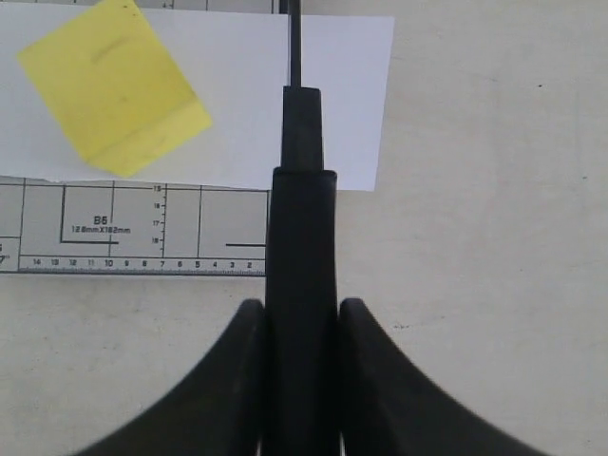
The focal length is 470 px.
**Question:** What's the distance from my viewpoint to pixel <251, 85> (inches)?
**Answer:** 11.0 in

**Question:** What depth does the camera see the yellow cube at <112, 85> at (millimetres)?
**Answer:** 216 mm

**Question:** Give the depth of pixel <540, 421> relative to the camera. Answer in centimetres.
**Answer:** 30.8 cm

